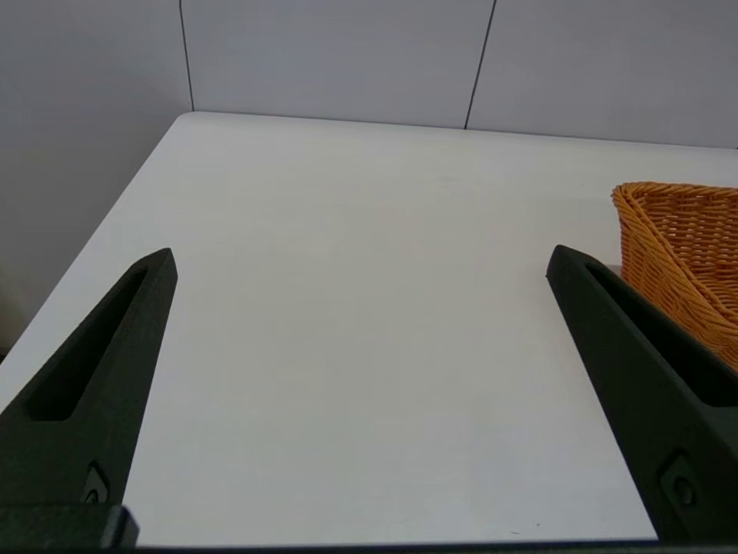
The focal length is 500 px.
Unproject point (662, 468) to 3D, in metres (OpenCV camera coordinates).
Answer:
(0.049, 0.032, 0.086)

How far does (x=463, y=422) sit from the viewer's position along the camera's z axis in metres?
0.34

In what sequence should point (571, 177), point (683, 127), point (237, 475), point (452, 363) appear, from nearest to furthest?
1. point (237, 475)
2. point (452, 363)
3. point (571, 177)
4. point (683, 127)

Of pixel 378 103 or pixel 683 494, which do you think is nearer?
pixel 683 494

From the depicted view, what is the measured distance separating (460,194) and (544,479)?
338mm

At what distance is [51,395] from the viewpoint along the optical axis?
0.246 ft

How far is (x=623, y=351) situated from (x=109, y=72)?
732 millimetres

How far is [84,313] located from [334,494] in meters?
0.23

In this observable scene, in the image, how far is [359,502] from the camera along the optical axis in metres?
0.29

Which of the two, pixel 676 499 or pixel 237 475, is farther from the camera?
pixel 237 475

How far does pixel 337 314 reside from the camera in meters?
0.41

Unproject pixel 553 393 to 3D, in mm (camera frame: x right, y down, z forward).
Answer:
(135, 86, 374)

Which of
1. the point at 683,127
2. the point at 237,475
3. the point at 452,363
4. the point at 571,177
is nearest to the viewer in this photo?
the point at 237,475

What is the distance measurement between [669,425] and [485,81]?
65.9cm

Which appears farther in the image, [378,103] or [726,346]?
[378,103]

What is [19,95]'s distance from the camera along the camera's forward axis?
659 mm

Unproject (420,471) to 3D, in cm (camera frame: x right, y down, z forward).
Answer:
(3.2, 12.2, 31.2)

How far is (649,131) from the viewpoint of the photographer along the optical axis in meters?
0.73

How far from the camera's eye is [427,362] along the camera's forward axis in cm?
38.0

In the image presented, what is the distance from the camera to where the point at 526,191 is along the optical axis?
0.60m

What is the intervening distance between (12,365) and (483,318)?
1.174 feet

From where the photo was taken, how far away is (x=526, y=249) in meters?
0.51

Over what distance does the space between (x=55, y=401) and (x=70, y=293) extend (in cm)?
36.3
